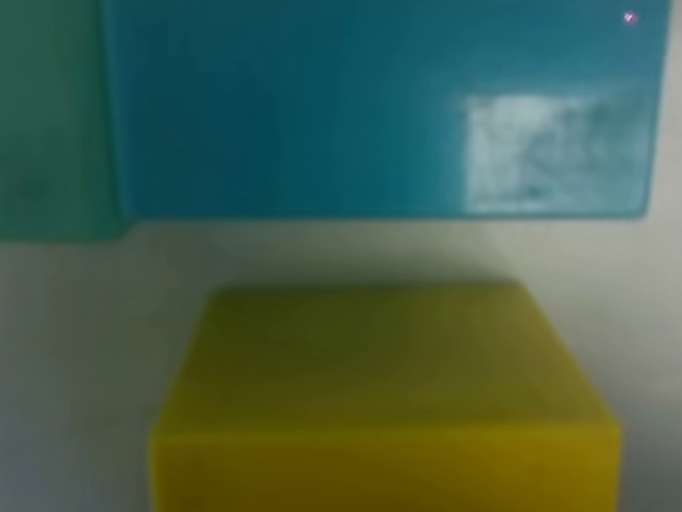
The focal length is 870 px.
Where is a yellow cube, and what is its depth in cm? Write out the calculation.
Location: (380, 460)
Edges: (151, 468), (619, 468)
Apparent size = 619 - 151 = 468 px
Physical size ≈ 4.1 cm
Depth = focal length × physical size / apparent size = 870 × 4.1 / 468 = 7.6 cm
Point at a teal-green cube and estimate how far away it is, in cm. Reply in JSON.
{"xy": [0, 101], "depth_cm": 6.3}
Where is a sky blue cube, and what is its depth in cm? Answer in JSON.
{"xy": [380, 85], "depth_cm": 6.2}
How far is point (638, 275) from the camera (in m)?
0.112
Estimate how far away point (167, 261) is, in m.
0.108
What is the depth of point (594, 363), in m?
0.115
